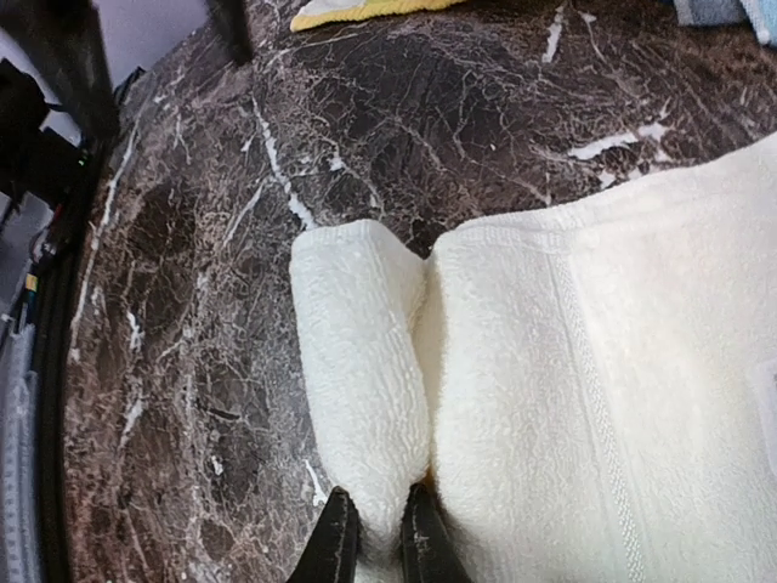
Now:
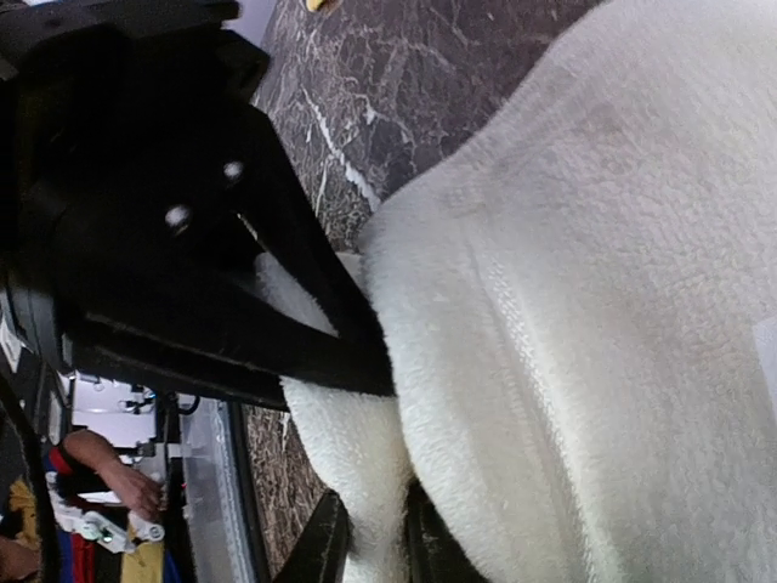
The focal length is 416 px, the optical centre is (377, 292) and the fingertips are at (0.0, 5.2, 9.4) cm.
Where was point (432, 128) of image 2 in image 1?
[407, 207]
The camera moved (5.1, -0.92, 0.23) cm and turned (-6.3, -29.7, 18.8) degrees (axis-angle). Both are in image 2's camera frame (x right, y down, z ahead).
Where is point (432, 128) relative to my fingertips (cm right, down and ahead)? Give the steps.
In image 1: (407, 207)
Lens distortion: small
Without the rotation = (407, 207) rotated by (6.3, 29.7, -18.8) degrees = (609, 91)
Disparity in x = 609 - 432 = 177 px
Pixels from centre = 609 - 377 = 232 px
Depth = (focal length × move right - pixels from centre × move ahead) / disparity = (416 × 5.1 - 232 × 0.23) / 177 = (2121.6 - 53.36) / 177 = 2068.24 / 177 = 11.7 cm
Right of the camera ≈ 1.7 cm
Down from the camera ≈ -4.9 cm
Offset = (right, down, depth) - fingertips = (1.7, -4.9, 11.7) - (0.0, 5.2, 9.4) = (1.7, -10.1, 2.3) cm
Between the fingers? no
